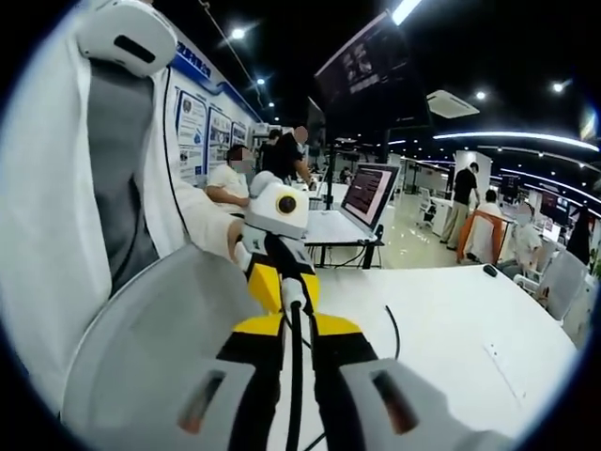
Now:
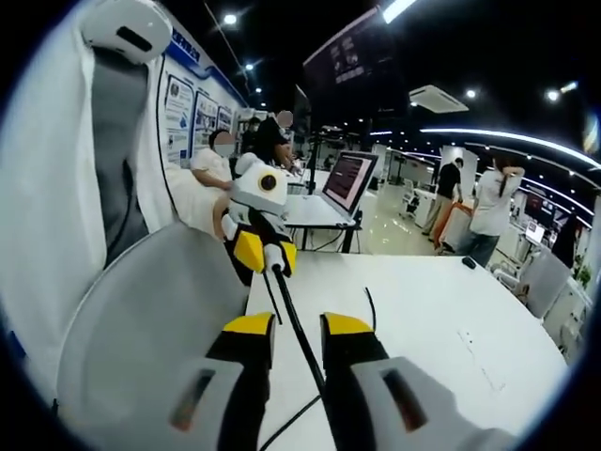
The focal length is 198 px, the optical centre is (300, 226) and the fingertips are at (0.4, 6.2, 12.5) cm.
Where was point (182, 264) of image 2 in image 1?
[196, 290]
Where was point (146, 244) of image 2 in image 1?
[157, 269]
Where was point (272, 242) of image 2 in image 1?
[291, 276]
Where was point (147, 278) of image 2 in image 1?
[158, 306]
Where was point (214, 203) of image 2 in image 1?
[228, 226]
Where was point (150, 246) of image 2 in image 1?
[161, 271]
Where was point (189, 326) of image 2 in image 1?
[203, 353]
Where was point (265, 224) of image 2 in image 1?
[284, 250]
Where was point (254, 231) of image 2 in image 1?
[270, 263]
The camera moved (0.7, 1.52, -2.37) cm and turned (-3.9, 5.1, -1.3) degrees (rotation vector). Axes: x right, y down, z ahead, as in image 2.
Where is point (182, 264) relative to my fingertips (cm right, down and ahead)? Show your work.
In image 1: (196, 290)
Lens distortion: too large to triangulate
Depth ≈ 29.3 cm
Right of the camera ≈ -20.2 cm
Down from the camera ≈ 6.6 cm
From the fingertips = (right, down, depth) - fingertips = (-20.2, 6.6, 29.3) - (0.4, 6.2, 12.5) = (-20.6, 0.4, 16.8) cm
If I closed now, would that point be between the fingertips? no
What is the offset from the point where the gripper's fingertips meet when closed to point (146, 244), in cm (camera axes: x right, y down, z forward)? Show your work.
In image 1: (157, 269)
Lens distortion: too large to triangulate
Depth ≈ 22.2 cm
Right of the camera ≈ -22.1 cm
Down from the camera ≈ 2.7 cm
From the fingertips = (right, down, depth) - fingertips = (-22.1, 2.7, 22.2) - (0.4, 6.2, 12.5) = (-22.5, -3.5, 9.7) cm
If I closed now, would that point be between the fingertips? no
